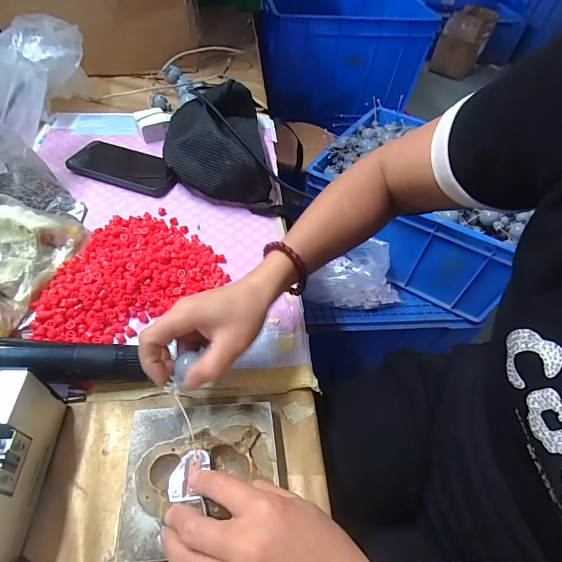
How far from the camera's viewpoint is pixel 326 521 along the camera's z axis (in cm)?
20.7

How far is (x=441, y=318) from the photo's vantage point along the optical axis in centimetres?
90.1

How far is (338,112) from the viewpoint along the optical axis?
1435 millimetres

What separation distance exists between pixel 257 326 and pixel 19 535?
23.2cm

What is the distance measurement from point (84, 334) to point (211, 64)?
0.768 metres

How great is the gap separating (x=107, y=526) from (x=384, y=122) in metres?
1.160

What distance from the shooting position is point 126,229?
0.443m

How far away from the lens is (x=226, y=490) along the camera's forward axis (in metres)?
0.212

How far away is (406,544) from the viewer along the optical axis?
0.349 meters

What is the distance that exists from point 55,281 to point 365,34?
1.520m

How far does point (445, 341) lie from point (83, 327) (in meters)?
0.874

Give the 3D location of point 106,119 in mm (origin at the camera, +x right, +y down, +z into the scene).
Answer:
(-354, -326, 688)

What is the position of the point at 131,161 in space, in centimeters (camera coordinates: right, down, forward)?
(-25.3, -20.0, 57.4)

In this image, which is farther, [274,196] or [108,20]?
[108,20]

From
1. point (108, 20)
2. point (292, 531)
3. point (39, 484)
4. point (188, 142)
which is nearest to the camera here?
point (292, 531)

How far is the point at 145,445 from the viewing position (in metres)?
0.268

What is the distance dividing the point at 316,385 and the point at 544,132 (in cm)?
25.1

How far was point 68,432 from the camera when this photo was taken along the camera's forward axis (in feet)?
0.960

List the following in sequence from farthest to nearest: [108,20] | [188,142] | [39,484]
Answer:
[108,20] → [188,142] → [39,484]

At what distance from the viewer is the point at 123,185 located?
20.56 inches

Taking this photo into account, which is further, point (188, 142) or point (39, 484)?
point (188, 142)

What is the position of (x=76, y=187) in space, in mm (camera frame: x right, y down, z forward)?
(-320, -145, 526)

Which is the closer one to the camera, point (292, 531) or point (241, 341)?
point (292, 531)
